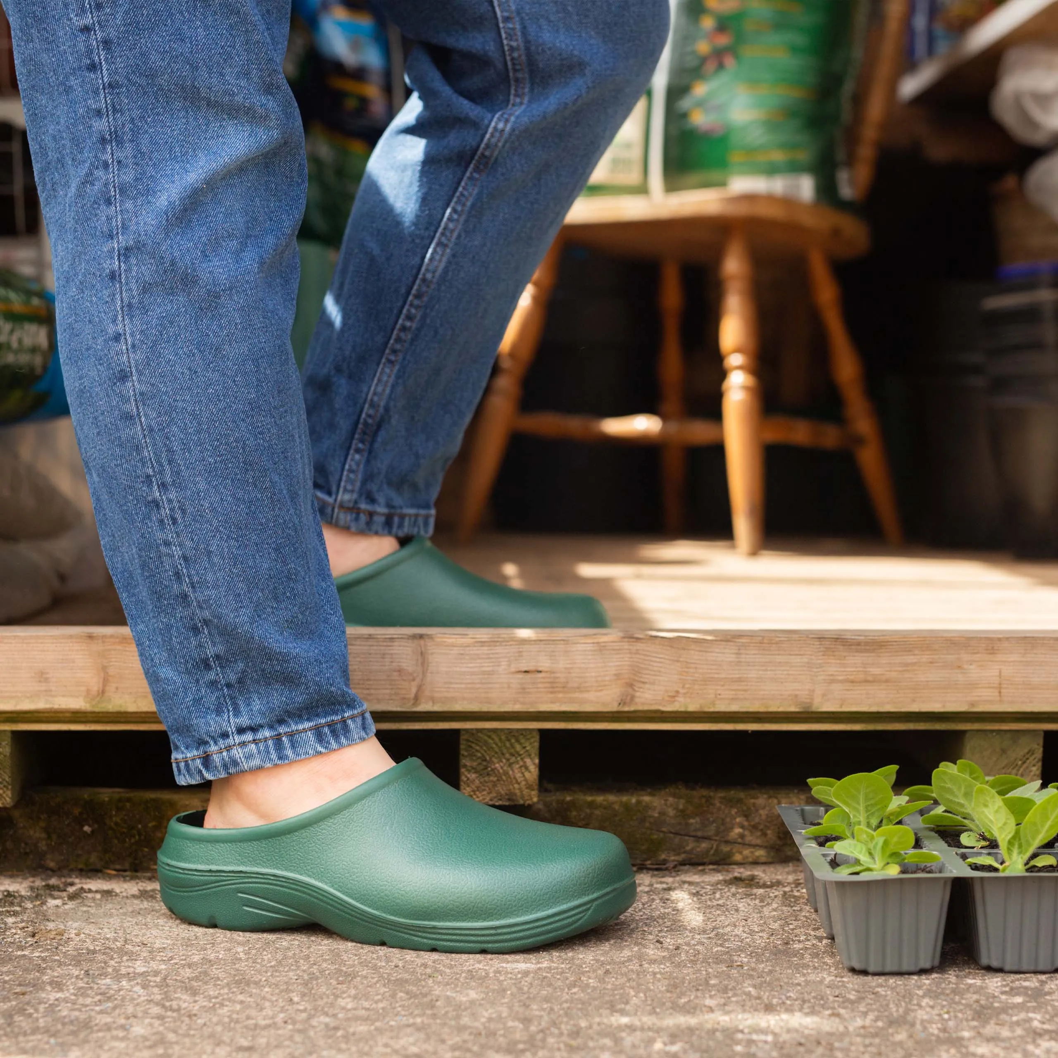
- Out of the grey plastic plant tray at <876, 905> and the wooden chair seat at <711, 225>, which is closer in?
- The grey plastic plant tray.
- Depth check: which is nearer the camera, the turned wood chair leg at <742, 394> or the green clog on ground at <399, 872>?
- The green clog on ground.
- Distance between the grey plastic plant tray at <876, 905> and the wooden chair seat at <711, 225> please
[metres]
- Approximately 1.05 meters.
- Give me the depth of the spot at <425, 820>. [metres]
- Approximately 1.17 meters.
